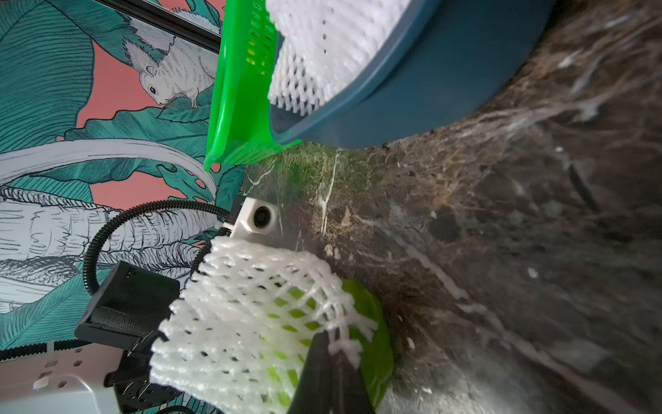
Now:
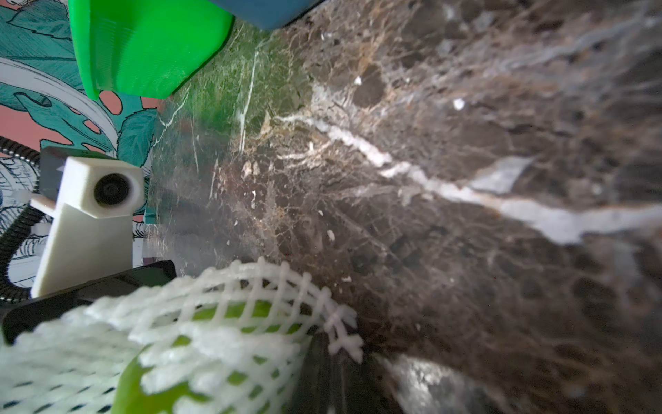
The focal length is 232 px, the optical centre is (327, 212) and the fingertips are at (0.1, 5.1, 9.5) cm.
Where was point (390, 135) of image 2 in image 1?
[466, 275]
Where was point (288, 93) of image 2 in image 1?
[366, 199]
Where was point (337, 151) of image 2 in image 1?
[415, 269]
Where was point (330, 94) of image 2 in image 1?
[407, 216]
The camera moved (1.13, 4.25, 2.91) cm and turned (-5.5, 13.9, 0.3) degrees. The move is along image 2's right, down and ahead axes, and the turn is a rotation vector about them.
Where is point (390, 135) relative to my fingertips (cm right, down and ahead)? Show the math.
Match in image 1: (466, 275)
Lens distortion: small, but non-square pixels can throw off triangulation
Estimated depth ≈ 8.9 cm
Right of the camera = (x - centre x) · depth / focal length = (390 - 327) · 8.9 / 232 = 2.4 cm
Down from the camera = (y - centre y) · depth / focal length = (135 - 212) · 8.9 / 232 = -3.0 cm
From the fingertips = (right, down, depth) - fingertips = (2.4, -3.0, 8.9) - (0.1, 5.1, 9.5) = (2.3, -8.1, -0.6) cm
Between the fingers? no
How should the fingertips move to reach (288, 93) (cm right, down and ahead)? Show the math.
Match in image 1: (366, 199)
Lens distortion: small, but non-square pixels can throw off triangulation
Estimated depth ≈ 14.2 cm
Right of the camera ≈ -2.4 cm
Down from the camera ≈ -6.8 cm
From the fingertips = (right, down, depth) - fingertips = (-2.4, -6.8, 14.2) - (0.1, 5.1, 9.5) = (-2.5, -11.9, 4.7) cm
Between the fingers? no
